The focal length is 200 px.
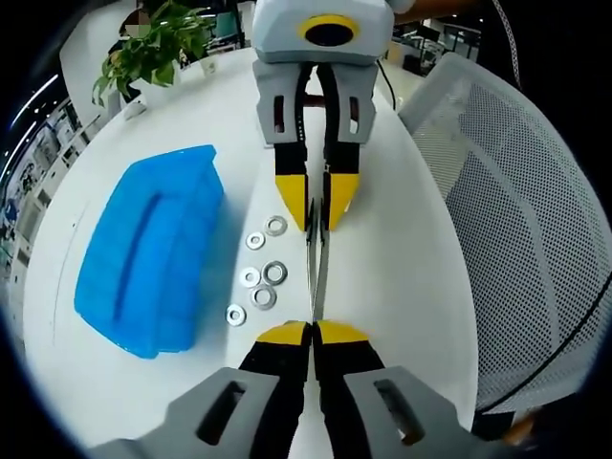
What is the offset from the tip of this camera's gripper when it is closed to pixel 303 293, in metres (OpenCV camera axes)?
(-0.008, -0.015, 0.021)

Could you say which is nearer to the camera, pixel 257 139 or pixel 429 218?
pixel 429 218

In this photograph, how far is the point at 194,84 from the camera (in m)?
0.465

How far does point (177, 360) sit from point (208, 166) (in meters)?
0.156

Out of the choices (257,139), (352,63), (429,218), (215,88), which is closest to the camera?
(352,63)

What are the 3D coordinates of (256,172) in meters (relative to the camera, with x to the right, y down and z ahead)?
(-0.055, -0.061, 0.200)

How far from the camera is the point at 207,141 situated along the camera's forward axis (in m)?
0.242

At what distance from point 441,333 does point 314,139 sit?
24.3cm

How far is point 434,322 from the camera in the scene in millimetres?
119

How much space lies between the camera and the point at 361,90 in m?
0.108

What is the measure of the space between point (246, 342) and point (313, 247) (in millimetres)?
87

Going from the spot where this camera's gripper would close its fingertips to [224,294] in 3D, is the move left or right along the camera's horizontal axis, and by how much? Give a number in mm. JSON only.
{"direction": "left", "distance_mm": 67}

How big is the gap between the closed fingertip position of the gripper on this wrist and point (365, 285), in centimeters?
4.8

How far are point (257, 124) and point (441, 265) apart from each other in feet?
0.931

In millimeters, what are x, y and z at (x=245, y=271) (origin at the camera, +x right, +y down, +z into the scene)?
(-48, 31, 145)

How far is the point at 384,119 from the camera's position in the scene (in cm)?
26.9

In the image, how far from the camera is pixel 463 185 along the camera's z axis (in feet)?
0.703

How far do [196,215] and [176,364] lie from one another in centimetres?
11.8

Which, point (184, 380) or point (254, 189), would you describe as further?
point (254, 189)

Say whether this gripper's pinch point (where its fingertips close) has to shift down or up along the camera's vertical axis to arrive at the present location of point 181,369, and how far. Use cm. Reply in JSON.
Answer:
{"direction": "down", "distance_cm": 4.6}

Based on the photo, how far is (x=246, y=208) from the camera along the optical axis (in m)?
0.175

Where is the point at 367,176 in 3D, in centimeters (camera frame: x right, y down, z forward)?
(6.0, -5.5, 19.6)

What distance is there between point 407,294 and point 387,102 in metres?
0.352

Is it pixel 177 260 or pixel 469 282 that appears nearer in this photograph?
pixel 177 260

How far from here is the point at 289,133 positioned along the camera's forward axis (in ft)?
0.397

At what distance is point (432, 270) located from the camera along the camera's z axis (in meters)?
0.142

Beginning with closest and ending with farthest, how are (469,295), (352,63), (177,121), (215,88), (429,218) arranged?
(352,63) → (469,295) → (429,218) → (177,121) → (215,88)
